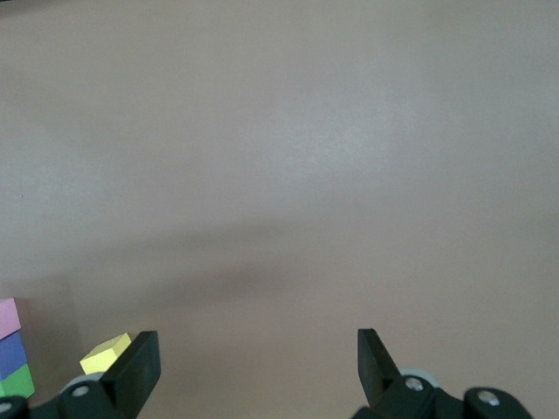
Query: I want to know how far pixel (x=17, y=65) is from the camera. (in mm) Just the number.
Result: 587
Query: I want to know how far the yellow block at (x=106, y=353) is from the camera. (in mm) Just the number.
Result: 571
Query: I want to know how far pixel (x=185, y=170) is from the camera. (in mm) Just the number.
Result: 604
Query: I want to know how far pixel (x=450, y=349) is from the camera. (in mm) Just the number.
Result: 632
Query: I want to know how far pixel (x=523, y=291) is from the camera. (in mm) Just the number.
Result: 620
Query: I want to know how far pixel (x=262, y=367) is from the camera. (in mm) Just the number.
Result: 636
